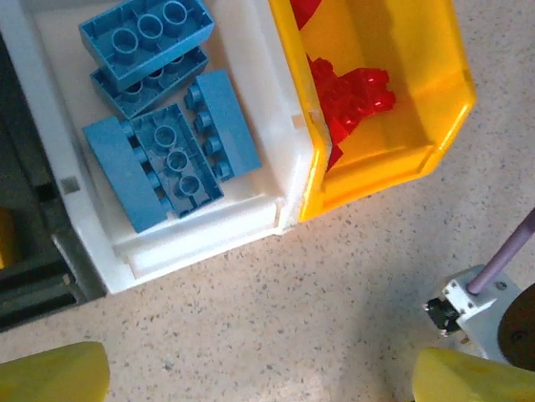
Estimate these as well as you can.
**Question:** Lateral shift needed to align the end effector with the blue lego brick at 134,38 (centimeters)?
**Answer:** 6.6 centimeters to the left

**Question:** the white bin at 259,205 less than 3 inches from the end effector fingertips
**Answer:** no

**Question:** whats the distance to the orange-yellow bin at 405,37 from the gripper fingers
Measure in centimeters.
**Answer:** approx. 25.1 centimeters

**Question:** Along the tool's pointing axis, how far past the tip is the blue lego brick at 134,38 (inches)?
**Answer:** approx. 5.8 inches

